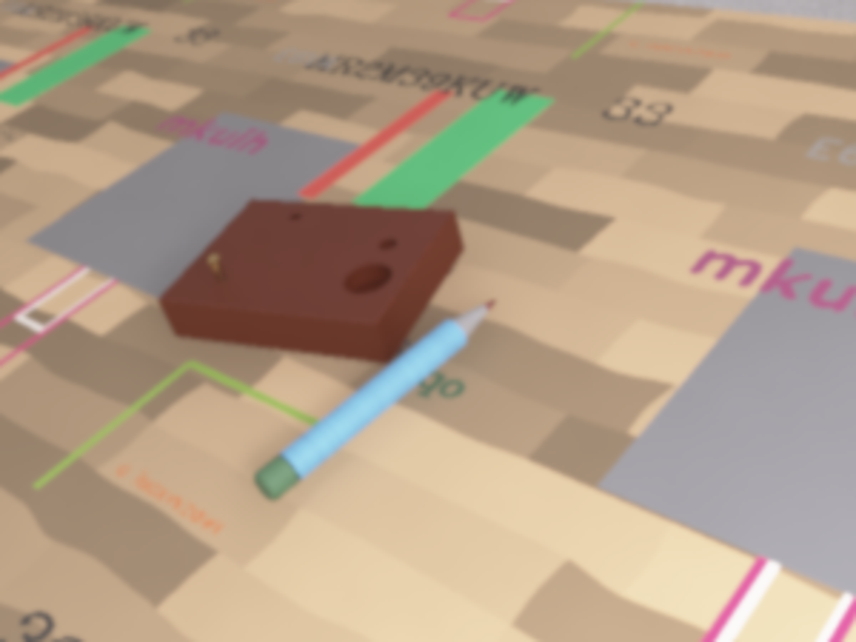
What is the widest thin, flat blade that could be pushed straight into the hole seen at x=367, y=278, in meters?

0.019 m.

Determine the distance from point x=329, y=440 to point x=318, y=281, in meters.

0.079 m.

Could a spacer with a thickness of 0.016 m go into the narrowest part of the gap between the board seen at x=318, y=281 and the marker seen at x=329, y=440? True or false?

False.

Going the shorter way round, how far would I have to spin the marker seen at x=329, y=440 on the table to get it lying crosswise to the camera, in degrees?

44°.

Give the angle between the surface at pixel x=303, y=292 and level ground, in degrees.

0°.

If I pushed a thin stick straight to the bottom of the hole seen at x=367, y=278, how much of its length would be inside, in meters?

0.008 m.

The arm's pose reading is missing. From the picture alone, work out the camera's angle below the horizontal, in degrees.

37°.

